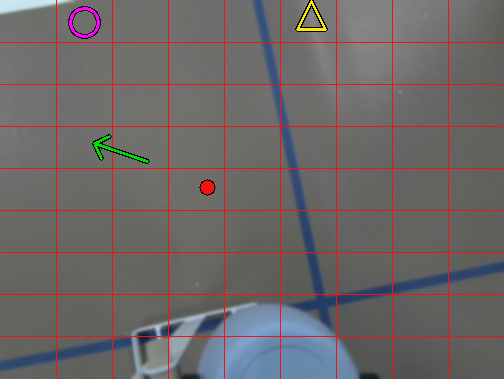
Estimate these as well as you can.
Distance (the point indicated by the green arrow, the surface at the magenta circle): 0.155 m.
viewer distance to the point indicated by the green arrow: 0.420 m.
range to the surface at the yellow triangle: 0.447 m.
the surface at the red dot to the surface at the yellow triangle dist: 0.245 m.
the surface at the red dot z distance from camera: 0.412 m.
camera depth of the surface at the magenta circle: 0.445 m.
